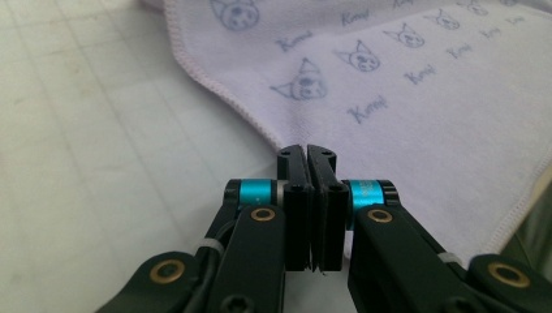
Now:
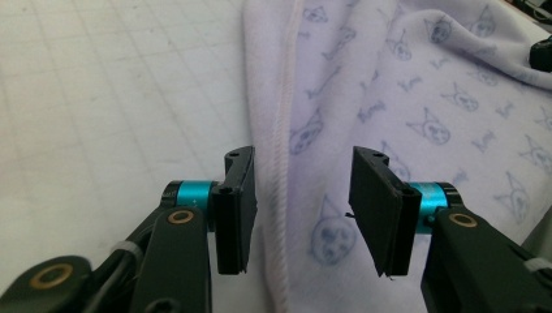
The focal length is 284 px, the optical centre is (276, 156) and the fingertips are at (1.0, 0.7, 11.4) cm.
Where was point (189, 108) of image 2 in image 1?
[135, 105]
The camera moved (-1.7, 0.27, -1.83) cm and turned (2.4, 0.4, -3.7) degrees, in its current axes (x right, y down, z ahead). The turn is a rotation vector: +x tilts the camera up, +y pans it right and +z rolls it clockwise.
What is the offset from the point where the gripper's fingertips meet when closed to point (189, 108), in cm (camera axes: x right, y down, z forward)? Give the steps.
In image 1: (135, 105)
Lens distortion: small
With the camera's turn undone = (135, 105) rotated by (-2.4, -0.4, 3.7) degrees = (137, 108)
Shift in x = 137 - 189 = -52 px
Pixels from centre = 137 - 276 = -139 px
Depth = (focal length * move right - pixels from centre * move ahead) / shift = (284 * (-1.7) - (-139) * (-1.83)) / (-52) = (-482.8 - 254.37) / (-52) = -737.17 / (-52) = 14.2 cm
Right of the camera = (x - centre x) * depth / focal length = (189 - 276) * 14.2 / 284 = -4.3 cm
Down from the camera = (y - centre y) * depth / focal length = (108 - 156) * 14.2 / 284 = -2.4 cm
From the fingertips = (right, down, depth) - fingertips = (-4.3, -2.4, 14.2) - (1.0, 0.7, 11.4) = (-5.3, -3.1, 2.8) cm
If I closed now, would that point be between the fingertips? no
